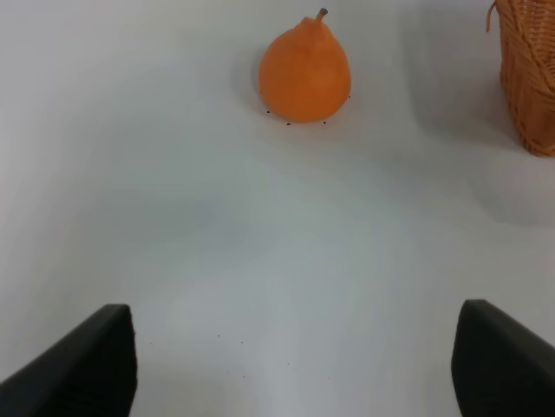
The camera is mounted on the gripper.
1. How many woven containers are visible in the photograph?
There is one woven container visible.
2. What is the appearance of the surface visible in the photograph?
A plain, pale grey surface.
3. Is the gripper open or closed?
The gripper is open.
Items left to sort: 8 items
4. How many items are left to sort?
There are 8 items left to sort.
5. Pixel [174, 18] is how far from the orange @ [304, 70], in centimeters? Digits only.
19.5
